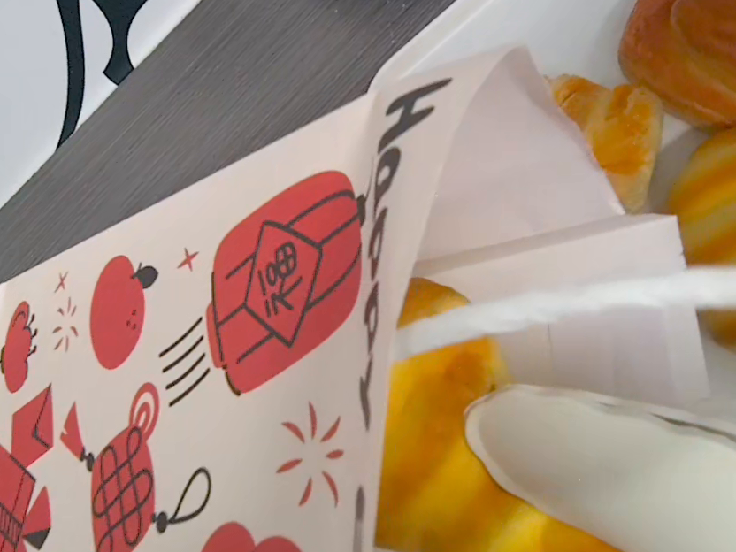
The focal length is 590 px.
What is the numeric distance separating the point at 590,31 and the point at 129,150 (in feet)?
1.03

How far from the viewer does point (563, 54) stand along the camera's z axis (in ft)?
1.04

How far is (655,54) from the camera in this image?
10.70 inches

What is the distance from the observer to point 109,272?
0.656 feet

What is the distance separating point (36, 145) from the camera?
0.49 meters

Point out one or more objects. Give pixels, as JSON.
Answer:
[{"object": "yellow croissant", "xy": [447, 520]}, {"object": "cord handle", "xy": [677, 295]}]

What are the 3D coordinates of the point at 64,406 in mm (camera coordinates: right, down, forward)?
(-102, 41, 194)

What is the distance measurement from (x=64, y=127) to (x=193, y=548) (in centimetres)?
45.6

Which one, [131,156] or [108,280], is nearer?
[108,280]

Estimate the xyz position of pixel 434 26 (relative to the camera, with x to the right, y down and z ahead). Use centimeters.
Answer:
(3.8, -13.1, 34.3)

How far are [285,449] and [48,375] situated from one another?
0.12 m

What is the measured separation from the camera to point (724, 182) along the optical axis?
22.8 centimetres

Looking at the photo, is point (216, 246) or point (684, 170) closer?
point (216, 246)

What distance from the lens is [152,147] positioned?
16.76 inches

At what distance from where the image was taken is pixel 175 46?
0.45 meters

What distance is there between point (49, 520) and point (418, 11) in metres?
0.32

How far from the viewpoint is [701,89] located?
26.1 centimetres

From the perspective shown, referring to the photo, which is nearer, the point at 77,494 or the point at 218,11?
the point at 77,494
